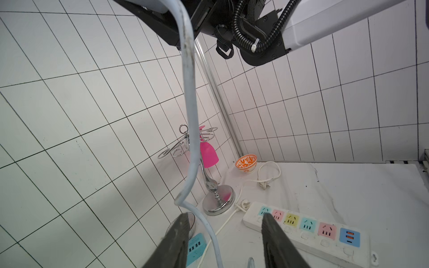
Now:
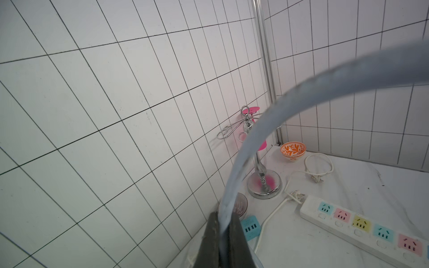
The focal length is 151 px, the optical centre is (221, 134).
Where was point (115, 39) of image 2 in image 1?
[40, 77]
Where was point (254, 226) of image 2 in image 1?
[198, 244]
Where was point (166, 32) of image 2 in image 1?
[99, 68]
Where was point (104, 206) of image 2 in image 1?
[18, 243]
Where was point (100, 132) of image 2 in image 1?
[17, 163]
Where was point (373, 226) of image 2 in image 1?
[301, 219]
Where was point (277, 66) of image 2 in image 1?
[223, 89]
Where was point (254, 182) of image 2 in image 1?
[210, 200]
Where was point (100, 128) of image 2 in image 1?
[17, 159]
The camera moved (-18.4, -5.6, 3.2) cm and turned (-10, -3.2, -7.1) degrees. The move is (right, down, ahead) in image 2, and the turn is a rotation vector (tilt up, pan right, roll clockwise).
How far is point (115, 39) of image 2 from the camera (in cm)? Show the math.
In image 1: (40, 77)
Lens distortion: small, but non-square pixels can throw off triangulation
Estimated depth ~ 35.9 cm
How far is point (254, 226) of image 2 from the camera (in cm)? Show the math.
In image 1: (198, 244)
Lens distortion: small, but non-square pixels can throw off triangulation
Estimated depth ~ 48.6 cm
